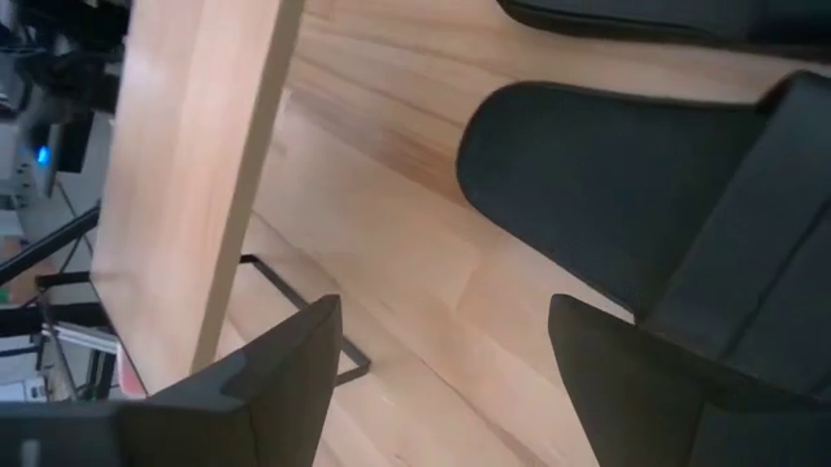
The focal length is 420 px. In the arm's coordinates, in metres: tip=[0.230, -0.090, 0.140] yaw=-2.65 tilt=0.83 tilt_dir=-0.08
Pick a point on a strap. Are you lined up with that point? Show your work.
Strap: at (725, 306)
Where the gripper would land if lowered straight down: (612, 285)
Offset right in the picture ≈ 0.047 m
Offset up in the picture ≈ -0.004 m
Picture right, in the arm's axes = (cos(yaw), sin(yaw)) = (cos(-2.65), sin(-2.65)) = (-0.882, -0.472)
Picture up, in the arm's axes = (-sin(yaw), cos(yaw)) = (0.472, -0.882)
Move = offset right * picture right + offset up * picture up = 0.047 * (-0.882, -0.472) + (-0.004) * (0.472, -0.882) = (-0.043, -0.019) m
Goal = tip + move = (0.230, -0.090) + (-0.043, -0.019) = (0.187, -0.109) m
Length of the move = sqrt((-0.043)^2 + (-0.019)^2) = 0.047 m
Lined up (within 0.02 m)? 0.047 >= 0.02, so no
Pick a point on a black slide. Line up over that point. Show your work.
Black slide: at (751, 25)
Where the gripper would land if lowered straight down: (612, 285)
Offset right in the picture ≈ 0.056 m
Offset up in the picture ≈ 0.095 m
Picture right, in the arm's axes = (cos(yaw), sin(yaw)) = (cos(-2.65), sin(-2.65)) = (-0.882, -0.472)
Picture up, in the arm's axes = (-sin(yaw), cos(yaw)) = (0.472, -0.882)
Move = offset right * picture right + offset up * picture up = 0.056 * (-0.882, -0.472) + 0.095 * (0.472, -0.882) = (-0.005, -0.110) m
Goal = tip + move = (0.230, -0.090) + (-0.005, -0.110) = (0.225, -0.200) m
Length of the move = sqrt((-0.005)^2 + (-0.110)^2) = 0.110 m
Lined up before moving (within 0.02 m)? 0.110 >= 0.02, so no
